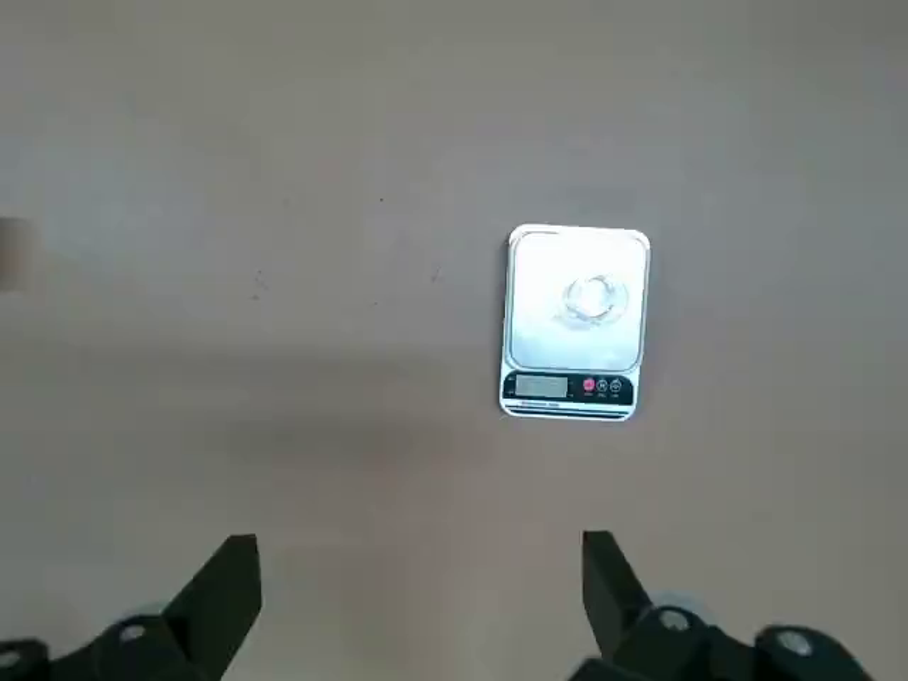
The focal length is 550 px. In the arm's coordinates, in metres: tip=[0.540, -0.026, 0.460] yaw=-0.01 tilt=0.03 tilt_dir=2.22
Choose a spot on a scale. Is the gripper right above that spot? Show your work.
Scale: at (575, 305)
Going straight down, the gripper lands at: (458, 356)
Offset right in the image: about 0.121 m
Offset up in the image: about 0.055 m
Image right, in the arm's axes = (cos(yaw), sin(yaw)) = (cos(-0.01), sin(-0.01)) = (1.000, -0.010)
Image up, in the arm's axes = (-sin(yaw), cos(yaw)) = (0.010, 1.000)
Move = offset right * image right + offset up * image up = 0.121 * (1.000, -0.010) + 0.055 * (0.010, 1.000) = (0.122, 0.054) m
Goal = tip + move = (0.540, -0.026) + (0.122, 0.054) = (0.662, 0.028) m
Length of the move = sqrt(0.122^2 + 0.054^2) = 0.133 m
Lined up (within 0.02 m)? 0.133 >= 0.02, so no
